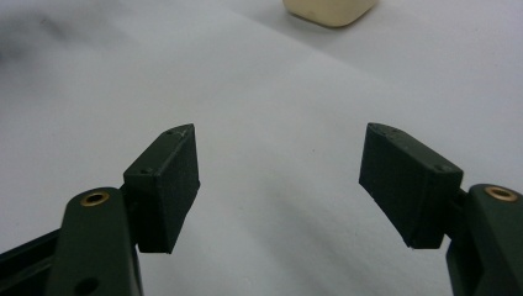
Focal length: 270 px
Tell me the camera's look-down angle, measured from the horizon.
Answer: approx. 54°
